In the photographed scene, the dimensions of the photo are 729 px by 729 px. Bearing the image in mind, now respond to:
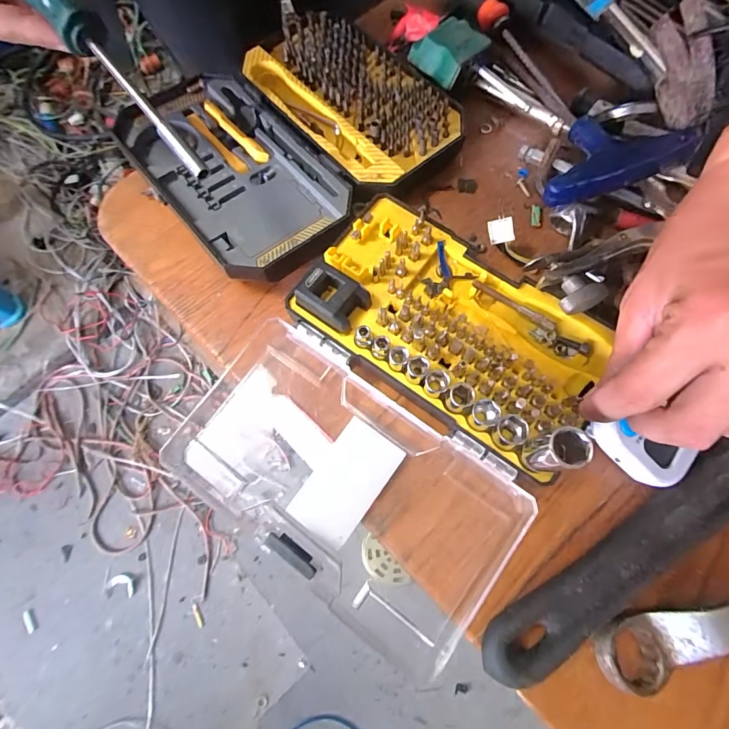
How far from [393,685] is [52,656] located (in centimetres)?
75.7

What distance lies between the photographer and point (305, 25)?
328 millimetres

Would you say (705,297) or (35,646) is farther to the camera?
(35,646)

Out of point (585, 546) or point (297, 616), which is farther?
point (297, 616)

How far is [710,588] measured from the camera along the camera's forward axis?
216 mm

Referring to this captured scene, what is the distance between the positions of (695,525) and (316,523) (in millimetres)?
207

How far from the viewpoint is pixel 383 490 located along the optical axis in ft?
0.76

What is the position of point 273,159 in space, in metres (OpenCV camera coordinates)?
(-0.068, -0.153, 0.291)

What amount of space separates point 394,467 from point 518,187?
0.758 feet

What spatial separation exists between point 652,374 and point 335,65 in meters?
0.33

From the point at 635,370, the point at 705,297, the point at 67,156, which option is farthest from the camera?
the point at 67,156

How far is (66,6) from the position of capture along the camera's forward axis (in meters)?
0.21

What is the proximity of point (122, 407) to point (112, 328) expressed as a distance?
223 millimetres

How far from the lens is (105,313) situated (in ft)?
3.53

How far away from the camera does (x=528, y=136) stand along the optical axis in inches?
12.52

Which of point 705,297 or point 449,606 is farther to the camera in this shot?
point 449,606

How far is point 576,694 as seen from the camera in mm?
201

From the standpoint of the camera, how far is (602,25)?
0.967 feet

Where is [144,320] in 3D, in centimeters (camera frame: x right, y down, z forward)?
(-60.8, -12.2, 107.5)

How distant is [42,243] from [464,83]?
1.36m

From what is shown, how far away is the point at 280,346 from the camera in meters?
0.26

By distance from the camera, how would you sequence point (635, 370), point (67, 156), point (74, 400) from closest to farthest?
point (635, 370) → point (74, 400) → point (67, 156)

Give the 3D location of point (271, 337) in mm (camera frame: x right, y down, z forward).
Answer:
(-61, -18, 257)
